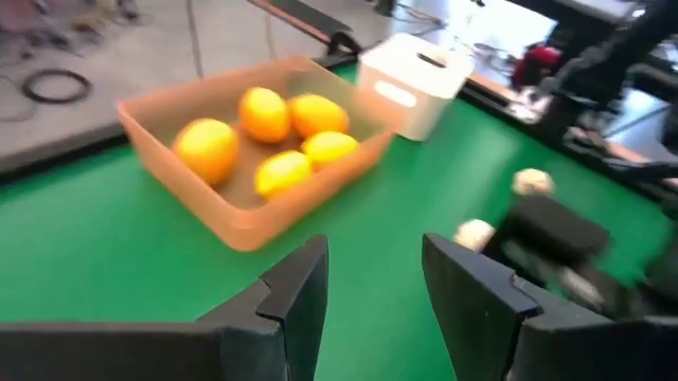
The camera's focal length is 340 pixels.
The separation between the fingertips and the orange fruit at column 319, row 115 measures 327 millimetres.
